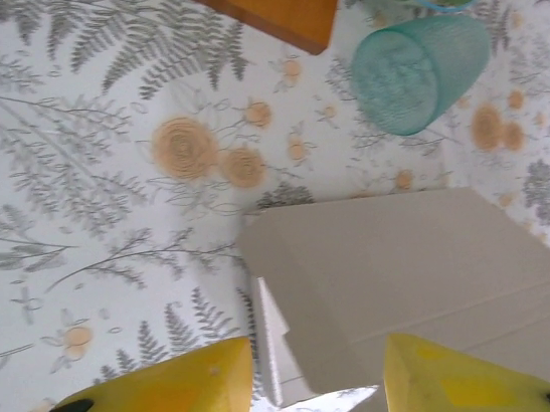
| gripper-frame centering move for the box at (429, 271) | Right by 6.8 centimetres; down by 6.3 centimetres. |
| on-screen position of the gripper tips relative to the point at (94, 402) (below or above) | Above. |
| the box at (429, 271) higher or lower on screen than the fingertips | Higher. |
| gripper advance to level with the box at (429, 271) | 12.6 centimetres. |
